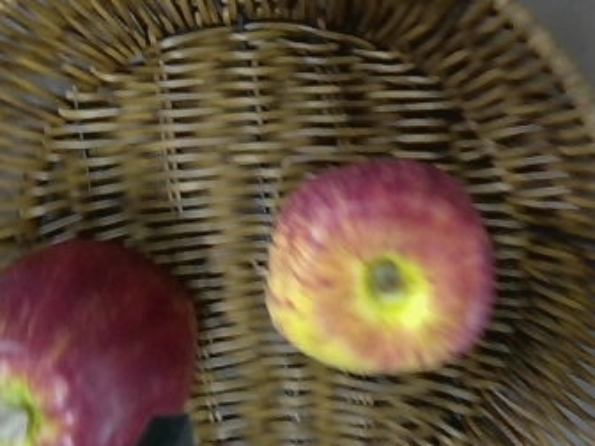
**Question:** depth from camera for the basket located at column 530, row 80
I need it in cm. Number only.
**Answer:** 24.1

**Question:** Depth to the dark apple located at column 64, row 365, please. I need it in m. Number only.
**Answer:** 0.227

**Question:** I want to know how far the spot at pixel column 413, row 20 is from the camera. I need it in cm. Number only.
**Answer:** 24.4

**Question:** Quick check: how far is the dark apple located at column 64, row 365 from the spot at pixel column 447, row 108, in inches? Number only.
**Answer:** 5.3

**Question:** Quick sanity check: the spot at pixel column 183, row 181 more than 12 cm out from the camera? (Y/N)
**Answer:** Y

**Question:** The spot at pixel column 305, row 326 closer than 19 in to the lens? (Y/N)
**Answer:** Y

